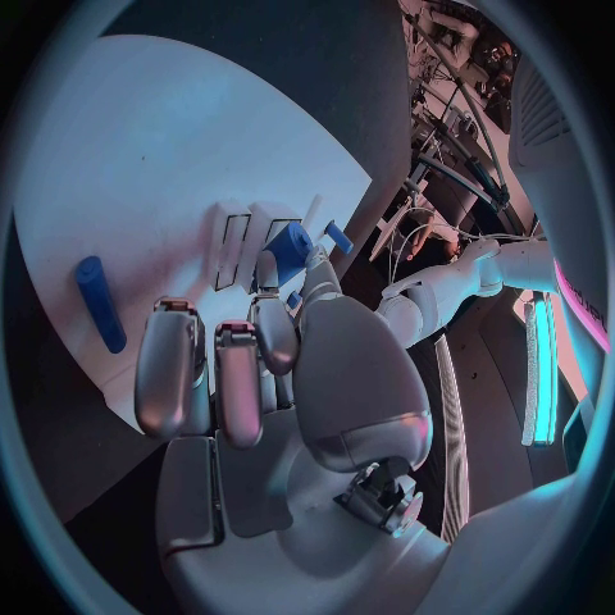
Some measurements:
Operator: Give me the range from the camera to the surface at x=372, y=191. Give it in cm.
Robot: 32.0
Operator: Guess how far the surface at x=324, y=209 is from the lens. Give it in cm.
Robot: 20.2
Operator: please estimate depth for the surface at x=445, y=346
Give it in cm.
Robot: 230.9
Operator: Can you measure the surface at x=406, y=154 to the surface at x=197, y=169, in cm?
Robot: 48.9
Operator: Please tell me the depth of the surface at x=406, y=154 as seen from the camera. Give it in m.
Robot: 0.331
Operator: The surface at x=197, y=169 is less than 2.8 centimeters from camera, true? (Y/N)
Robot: N
